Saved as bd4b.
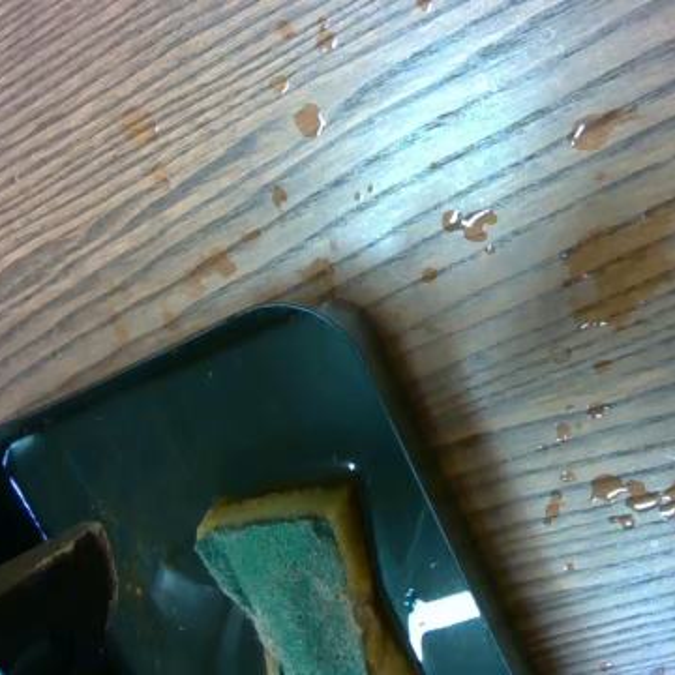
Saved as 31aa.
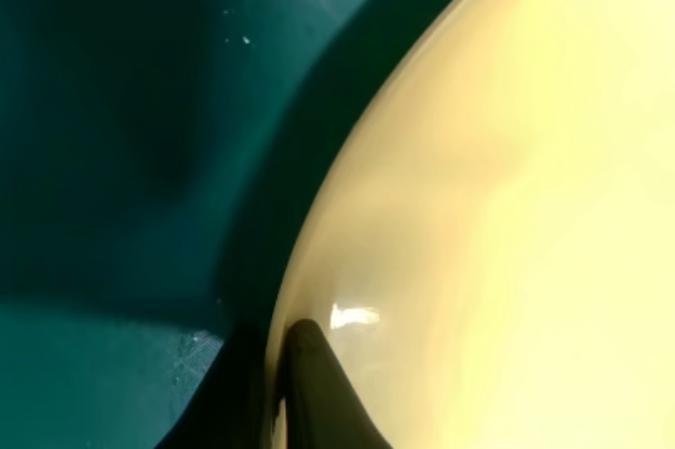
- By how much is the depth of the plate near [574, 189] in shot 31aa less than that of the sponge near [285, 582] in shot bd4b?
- 10.8 cm
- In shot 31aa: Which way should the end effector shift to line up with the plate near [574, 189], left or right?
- right
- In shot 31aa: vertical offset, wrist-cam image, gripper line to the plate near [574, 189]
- up by 2.5 cm
